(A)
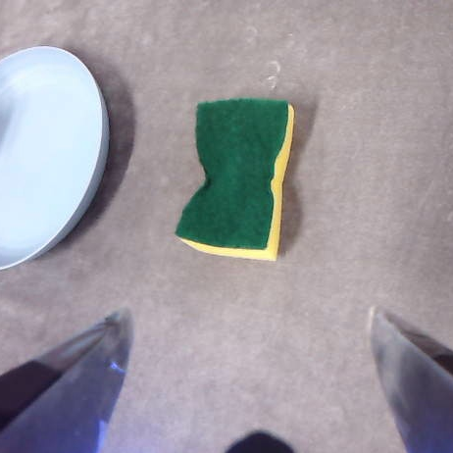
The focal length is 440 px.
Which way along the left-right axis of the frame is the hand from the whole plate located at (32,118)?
right

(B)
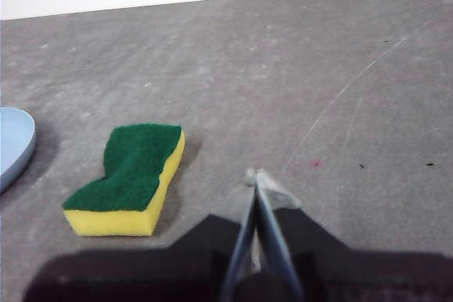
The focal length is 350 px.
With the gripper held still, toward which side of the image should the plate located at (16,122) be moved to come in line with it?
right

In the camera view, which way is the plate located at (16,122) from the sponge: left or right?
left

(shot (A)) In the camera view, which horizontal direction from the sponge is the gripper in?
right

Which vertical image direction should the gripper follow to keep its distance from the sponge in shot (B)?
up

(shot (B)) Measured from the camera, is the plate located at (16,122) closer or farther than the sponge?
farther

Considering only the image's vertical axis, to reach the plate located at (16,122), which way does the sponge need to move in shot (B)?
up

